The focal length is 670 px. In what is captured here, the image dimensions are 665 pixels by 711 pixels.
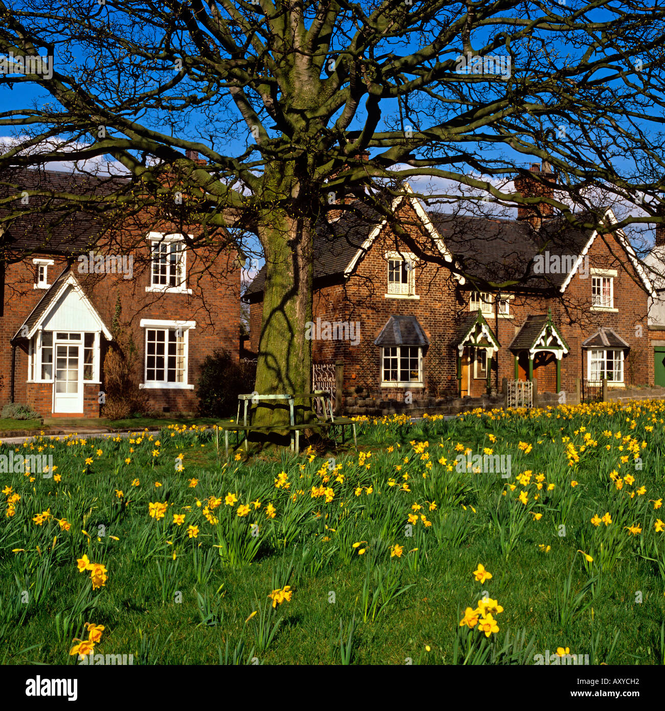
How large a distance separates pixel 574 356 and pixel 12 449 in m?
26.5

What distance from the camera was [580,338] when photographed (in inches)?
1236

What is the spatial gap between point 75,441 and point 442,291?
19.8 m

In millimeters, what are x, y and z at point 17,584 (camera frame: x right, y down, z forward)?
(-1902, 1383, 4016)

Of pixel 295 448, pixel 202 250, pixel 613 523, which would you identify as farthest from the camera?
pixel 202 250

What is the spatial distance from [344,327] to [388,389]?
304cm

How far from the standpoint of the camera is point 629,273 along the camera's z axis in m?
10.1

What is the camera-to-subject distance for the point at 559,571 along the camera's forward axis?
4594mm

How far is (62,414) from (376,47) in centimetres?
1807

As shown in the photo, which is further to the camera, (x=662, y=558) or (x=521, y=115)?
(x=521, y=115)

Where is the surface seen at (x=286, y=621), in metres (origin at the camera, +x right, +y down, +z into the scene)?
(-0.26, 1.53, 3.82)

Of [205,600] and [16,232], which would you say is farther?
[16,232]

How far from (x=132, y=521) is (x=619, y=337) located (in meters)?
30.7

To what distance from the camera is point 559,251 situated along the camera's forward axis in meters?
32.1

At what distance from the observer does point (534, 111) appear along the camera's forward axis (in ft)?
31.2

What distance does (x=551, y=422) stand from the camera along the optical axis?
39.3 feet

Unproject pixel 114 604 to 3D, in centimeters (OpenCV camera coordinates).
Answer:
(-131, 150, 400)

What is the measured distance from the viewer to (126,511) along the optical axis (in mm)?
6168

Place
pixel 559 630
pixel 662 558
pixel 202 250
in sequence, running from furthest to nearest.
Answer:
1. pixel 202 250
2. pixel 662 558
3. pixel 559 630

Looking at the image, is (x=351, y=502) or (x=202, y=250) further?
(x=202, y=250)

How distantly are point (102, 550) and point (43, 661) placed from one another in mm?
1572

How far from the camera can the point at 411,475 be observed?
24.4 feet

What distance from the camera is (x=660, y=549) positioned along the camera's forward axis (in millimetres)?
4766
